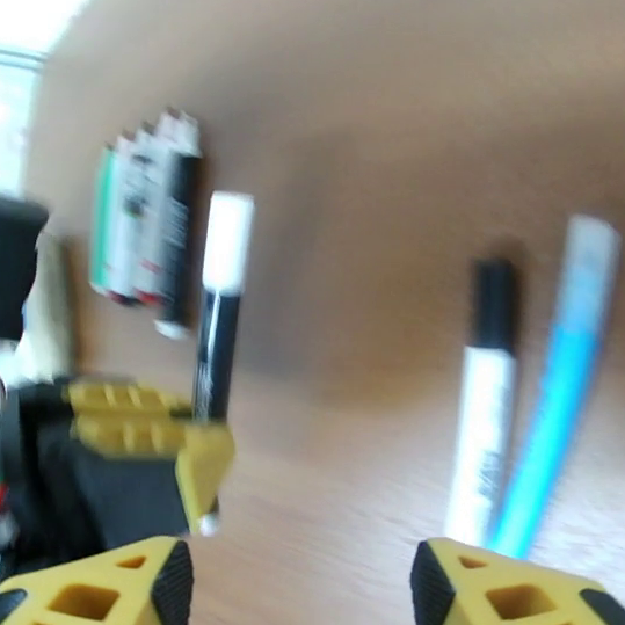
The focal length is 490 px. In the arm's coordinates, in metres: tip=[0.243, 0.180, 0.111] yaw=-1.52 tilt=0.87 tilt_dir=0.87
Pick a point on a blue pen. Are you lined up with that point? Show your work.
Blue pen: at (558, 384)
Where the gripper would land if it went straight down: (490, 461)
Offset right in the image ≈ 0.024 m
Offset up in the image ≈ 0.028 m
Image right, in the arm's axes = (cos(yaw), sin(yaw)) = (cos(-1.52), sin(-1.52)) = (0.051, -0.999)
Image up, in the arm's axes = (-sin(yaw), cos(yaw)) = (0.999, 0.051)
Move = offset right × image right + offset up × image up = 0.024 × (0.051, -0.999) + 0.028 × (0.999, 0.051) = (0.029, -0.023) m
New position = tip + move = (0.243, 0.180) + (0.029, -0.023) = (0.272, 0.157) m
Length of the move = √(0.029² + (-0.023)²) = 0.037 m
Lined up (within 0.02 m)? 0.037 ≥ 0.02, so no
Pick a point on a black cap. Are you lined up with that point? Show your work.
Black cap: at (494, 306)
Where the gripper would land if it went straight down: (490, 461)
Offset right in the image ≈ 0.002 m
Offset up in the image ≈ 0.054 m
Image right, in the arm's axes = (cos(yaw), sin(yaw)) = (cos(-1.52), sin(-1.52)) = (0.051, -0.999)
Image up, in the arm's axes = (-sin(yaw), cos(yaw)) = (0.999, 0.051)
Move = offset right × image right + offset up × image up = 0.002 × (0.051, -0.999) + 0.054 × (0.999, 0.051) = (0.054, 0.001) m
New position = tip + move = (0.243, 0.180) + (0.054, 0.001) = (0.297, 0.181) m
Length of the move = √(0.054² + 0.001²) = 0.054 m
Lined up (within 0.02 m)? 0.054 ≥ 0.02, so no
